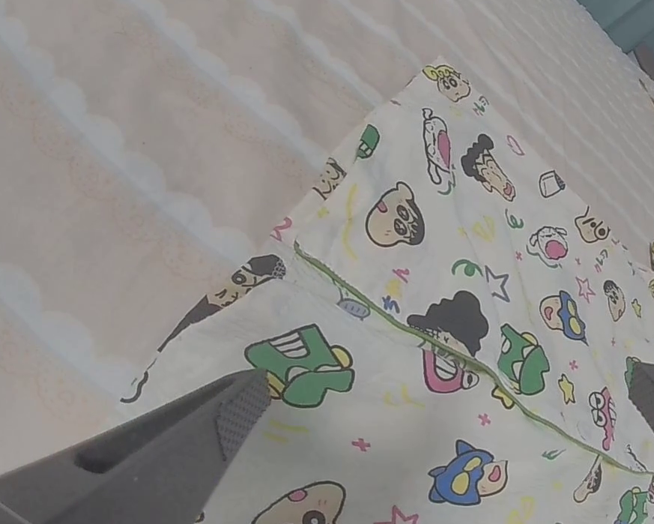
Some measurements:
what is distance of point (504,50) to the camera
About 16 inches.

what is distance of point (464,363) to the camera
About 9 inches.

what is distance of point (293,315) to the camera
About 7 inches.

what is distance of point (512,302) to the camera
About 10 inches.

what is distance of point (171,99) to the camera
About 8 inches.

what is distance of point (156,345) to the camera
About 7 inches.

